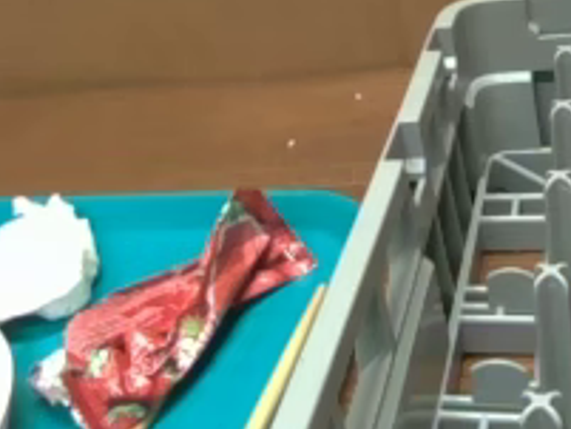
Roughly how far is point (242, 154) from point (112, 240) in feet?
0.342

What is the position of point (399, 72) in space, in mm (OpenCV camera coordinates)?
(79, -98, 627)

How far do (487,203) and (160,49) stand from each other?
33.2cm

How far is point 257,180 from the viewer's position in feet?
1.761

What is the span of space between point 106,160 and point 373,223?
1.139 ft

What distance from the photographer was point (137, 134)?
62.5 cm

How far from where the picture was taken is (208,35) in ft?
2.166

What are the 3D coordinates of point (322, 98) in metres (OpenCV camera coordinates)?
(0.026, -0.078, 0.615)

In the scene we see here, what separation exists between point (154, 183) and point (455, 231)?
229 mm

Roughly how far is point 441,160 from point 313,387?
0.167m

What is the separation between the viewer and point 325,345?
0.240 metres

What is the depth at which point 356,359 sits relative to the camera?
10.61 inches

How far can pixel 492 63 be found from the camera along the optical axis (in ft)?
1.442

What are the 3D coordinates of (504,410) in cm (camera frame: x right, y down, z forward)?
(7.7, 6.8, 32.3)

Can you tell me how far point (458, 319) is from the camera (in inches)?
14.25

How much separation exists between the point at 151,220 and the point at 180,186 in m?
0.050

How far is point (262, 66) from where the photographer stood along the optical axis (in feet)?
2.171

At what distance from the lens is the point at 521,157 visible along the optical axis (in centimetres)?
44.9
